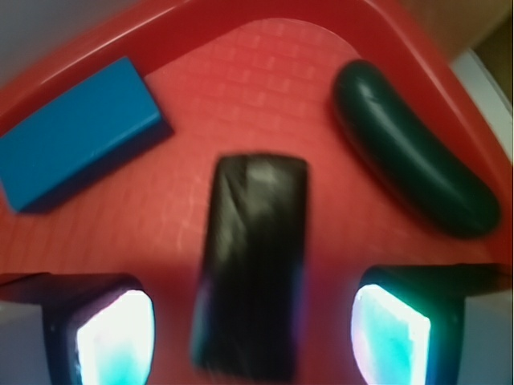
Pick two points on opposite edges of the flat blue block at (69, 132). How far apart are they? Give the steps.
True size ≈ 3.2 cm
Edge pixels: (50, 102), (97, 177)
Size in the image = √((97 − 50)² + (177 − 102)²) = 89 px
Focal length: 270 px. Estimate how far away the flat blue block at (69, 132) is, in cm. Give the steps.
Depth = focal length × true size ÷ size in the image = 270 × 3.2 ÷ 89 = 9.7 cm
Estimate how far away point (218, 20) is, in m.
0.104
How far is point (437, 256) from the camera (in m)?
0.098
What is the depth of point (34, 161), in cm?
8.7
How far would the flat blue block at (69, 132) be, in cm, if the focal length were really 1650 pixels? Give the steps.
Depth = focal length × true size ÷ size in the image = 1650 × 3.2 ÷ 89 = 59.3 cm
